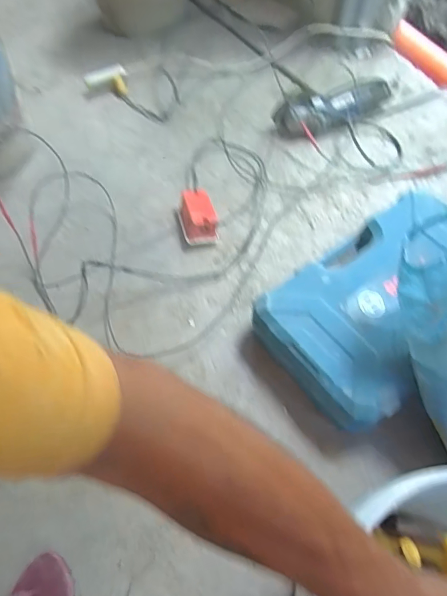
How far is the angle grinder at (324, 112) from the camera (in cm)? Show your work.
Endpoints: (273, 121), (391, 95)
True size: about 28.9 cm
Size in the image = sqrt((391 - 273)^2 + (121 - 95)^2) = 121 px
Focal length: about 410 px
Distance = focal length * true size / size in the image = 410 * 28.9 / 121 = 97.9 cm
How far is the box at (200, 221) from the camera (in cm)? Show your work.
Endpoints: (197, 189), (197, 247)
True size: about 12.3 cm
Size in the image = 247 - 189 = 58 px
Distance = focal length * true size / size in the image = 410 * 12.3 / 58 = 86.9 cm
